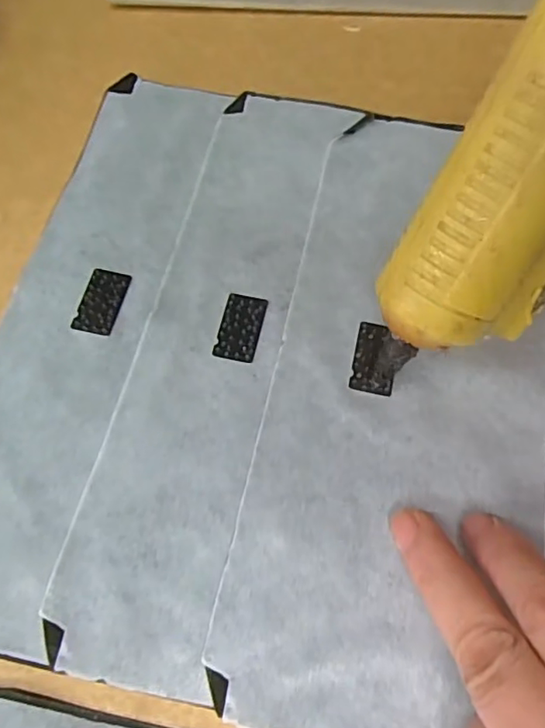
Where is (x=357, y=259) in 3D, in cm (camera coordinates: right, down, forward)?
(3.6, -4.4, 23.5)

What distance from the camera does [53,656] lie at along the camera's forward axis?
17.1 centimetres

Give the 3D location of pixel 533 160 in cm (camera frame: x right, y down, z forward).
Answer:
(6.9, -5.4, 14.8)

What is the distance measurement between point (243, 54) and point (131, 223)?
0.389 feet

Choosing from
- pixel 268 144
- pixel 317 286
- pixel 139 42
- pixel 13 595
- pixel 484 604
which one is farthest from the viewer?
pixel 139 42

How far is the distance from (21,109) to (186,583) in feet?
0.767

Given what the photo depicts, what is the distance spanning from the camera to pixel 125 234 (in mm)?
244

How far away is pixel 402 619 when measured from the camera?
0.579 ft

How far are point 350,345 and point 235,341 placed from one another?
4.5cm

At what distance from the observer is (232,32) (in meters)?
0.300

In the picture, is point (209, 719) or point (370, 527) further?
point (370, 527)

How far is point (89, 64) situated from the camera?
0.947 feet

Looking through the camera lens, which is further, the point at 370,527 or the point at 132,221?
the point at 132,221

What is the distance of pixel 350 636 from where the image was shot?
174mm

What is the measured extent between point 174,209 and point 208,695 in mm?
188

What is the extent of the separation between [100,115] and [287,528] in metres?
0.212

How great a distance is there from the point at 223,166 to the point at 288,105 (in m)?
0.046

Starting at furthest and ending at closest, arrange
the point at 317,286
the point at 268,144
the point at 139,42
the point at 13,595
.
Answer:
the point at 139,42, the point at 268,144, the point at 317,286, the point at 13,595

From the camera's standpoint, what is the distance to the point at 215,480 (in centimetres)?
19.7

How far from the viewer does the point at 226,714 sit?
0.541 ft

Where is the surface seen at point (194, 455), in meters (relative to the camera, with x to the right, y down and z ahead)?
(-0.028, 0.033, 0.201)

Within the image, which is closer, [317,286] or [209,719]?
[209,719]

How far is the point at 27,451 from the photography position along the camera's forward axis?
20.0 cm
